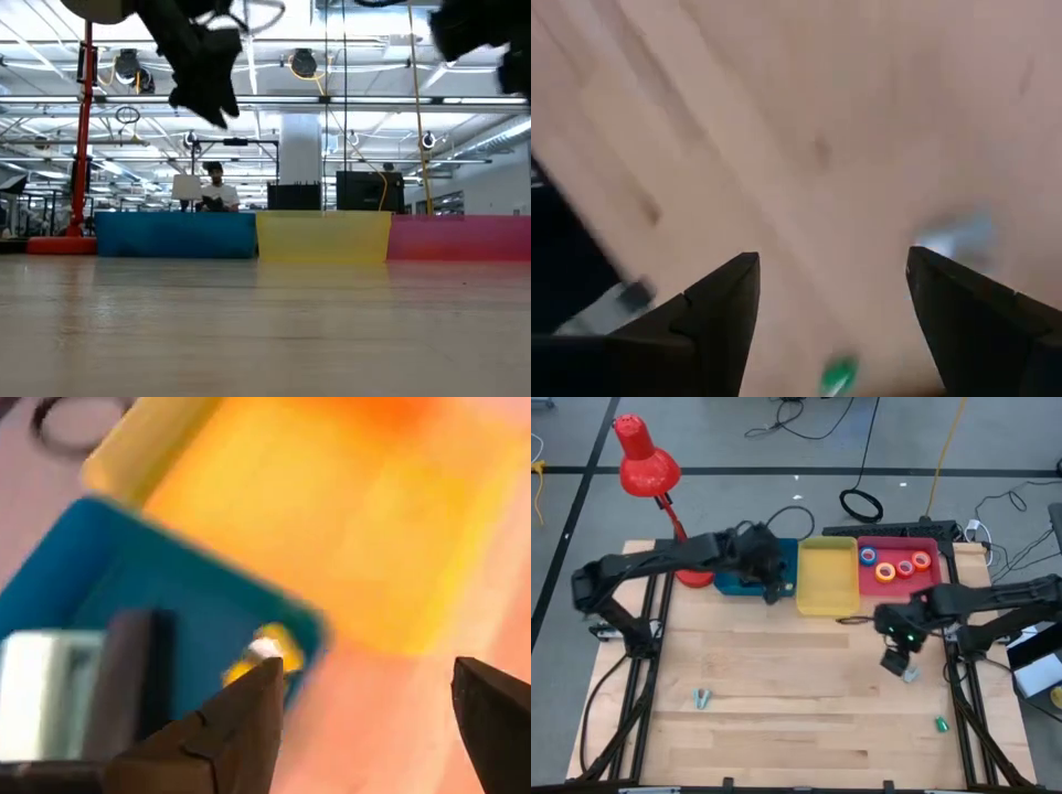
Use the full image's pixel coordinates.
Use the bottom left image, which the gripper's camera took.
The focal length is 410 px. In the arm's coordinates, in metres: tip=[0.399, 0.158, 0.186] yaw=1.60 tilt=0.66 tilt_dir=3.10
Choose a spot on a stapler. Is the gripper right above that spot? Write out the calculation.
Stapler: pixel (65, 687)
Going straight down, the gripper lands at: (328, 707)
Offset right in the image ≈ -0.165 m
Offset up in the image ≈ 0.009 m
Image right, in the arm's axes = (cos(yaw), sin(yaw)) = (cos(1.60), sin(1.60)) = (-0.029, 1.000)
Image up, in the arm's axes = (-sin(yaw), cos(yaw)) = (-1.000, -0.029)
Move = offset right × image right + offset up × image up = -0.165 × (-0.029, 1.000) + 0.009 × (-1.000, -0.029) = (-0.004, -0.165) m
New position = tip + move = (0.399, 0.158) + (-0.004, -0.165) = (0.395, -0.007) m
Distance to move = √((-0.004)² + (-0.165)²) = 0.165 m
Lined up (within 0.02 m)? 0.165 ≥ 0.02, so no
